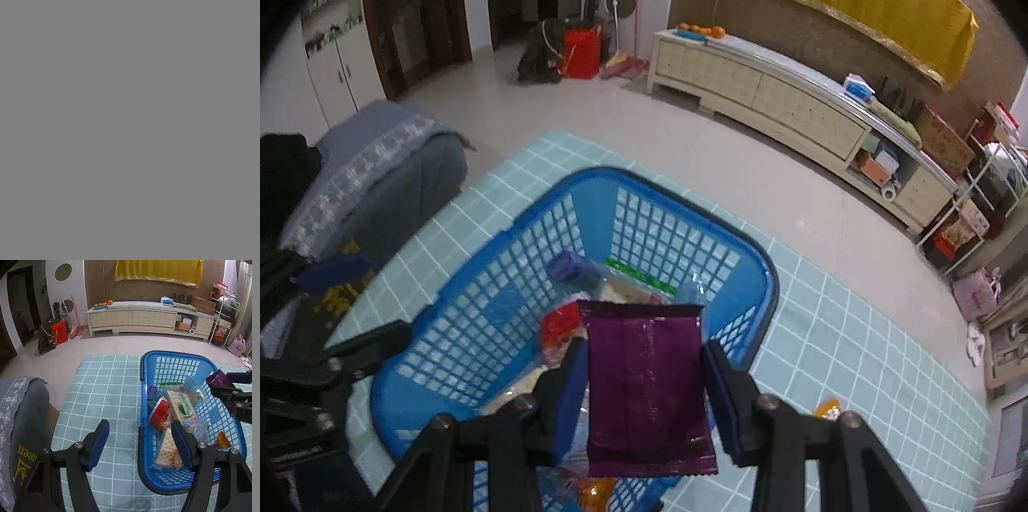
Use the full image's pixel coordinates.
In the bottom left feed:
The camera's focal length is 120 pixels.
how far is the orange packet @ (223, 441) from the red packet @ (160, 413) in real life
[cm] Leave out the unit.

14.8

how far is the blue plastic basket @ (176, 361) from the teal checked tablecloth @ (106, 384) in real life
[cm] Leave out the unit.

21.4

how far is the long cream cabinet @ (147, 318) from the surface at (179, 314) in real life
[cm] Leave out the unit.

43.5

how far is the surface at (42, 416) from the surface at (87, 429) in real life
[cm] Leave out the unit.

34.2

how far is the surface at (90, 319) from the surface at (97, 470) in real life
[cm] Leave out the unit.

157.3

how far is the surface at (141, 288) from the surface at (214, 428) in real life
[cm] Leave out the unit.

179.2

